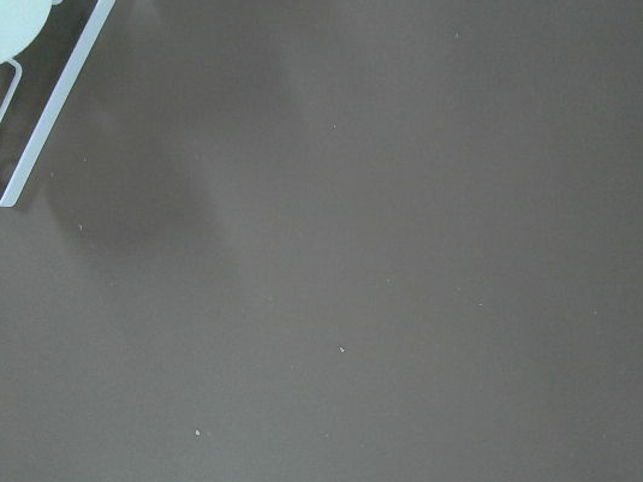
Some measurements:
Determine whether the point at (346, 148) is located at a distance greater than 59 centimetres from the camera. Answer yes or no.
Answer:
No
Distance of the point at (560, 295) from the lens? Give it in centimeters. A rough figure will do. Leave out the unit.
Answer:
34
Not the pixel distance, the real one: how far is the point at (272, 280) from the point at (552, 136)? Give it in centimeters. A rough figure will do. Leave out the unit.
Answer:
20
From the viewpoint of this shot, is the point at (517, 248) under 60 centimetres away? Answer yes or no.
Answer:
Yes
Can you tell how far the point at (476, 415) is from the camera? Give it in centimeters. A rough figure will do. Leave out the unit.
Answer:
35
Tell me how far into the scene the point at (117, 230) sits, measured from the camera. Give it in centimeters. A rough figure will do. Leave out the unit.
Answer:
36
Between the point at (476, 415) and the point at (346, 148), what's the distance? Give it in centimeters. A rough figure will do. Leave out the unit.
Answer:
19
